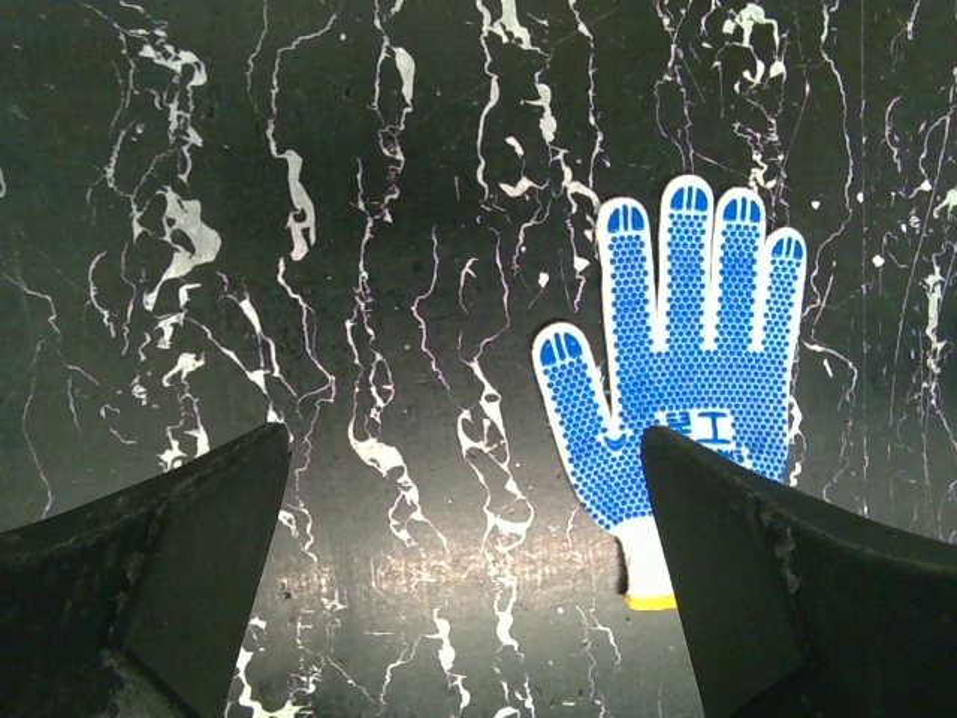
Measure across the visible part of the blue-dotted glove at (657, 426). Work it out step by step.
Real size ≈ 22.8 cm
Opposite edges: (639, 609), (682, 177)
Apparent size = √((682 − 639)² + (609 − 177)²) = 434 px
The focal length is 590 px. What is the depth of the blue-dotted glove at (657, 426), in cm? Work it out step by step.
Depth = focal length × real size / apparent size = 590 × 22.8 / 434 = 31.0 cm
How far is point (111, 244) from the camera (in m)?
0.28
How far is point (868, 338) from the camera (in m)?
0.32
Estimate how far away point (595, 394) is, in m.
0.31
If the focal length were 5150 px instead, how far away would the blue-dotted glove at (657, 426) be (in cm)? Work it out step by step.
Depth = focal length × real size / apparent size = 5150 × 22.8 / 434 = 270.6 cm
